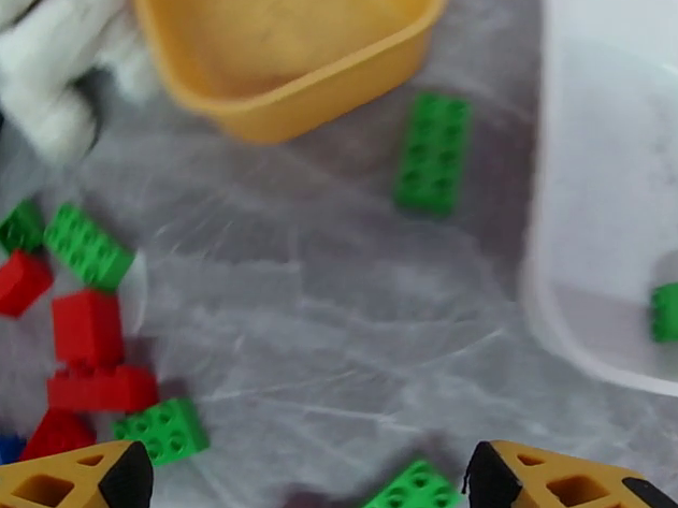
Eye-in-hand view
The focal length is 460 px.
Query: is the green brick at (170, 431) on the right of the claw?
Result: No.
Query: Compared to the green brick at (170, 431), is the white tray at (626, 211) more to the left or to the right in this photo?
Result: Right.
Query: gripper close to the green lego at (415, 501): should it move right or left to line up?
Result: Right.
Query: To reach the green brick at (170, 431) in this image, which way should the white tray at (626, 211) go vertically?
Result: Down.
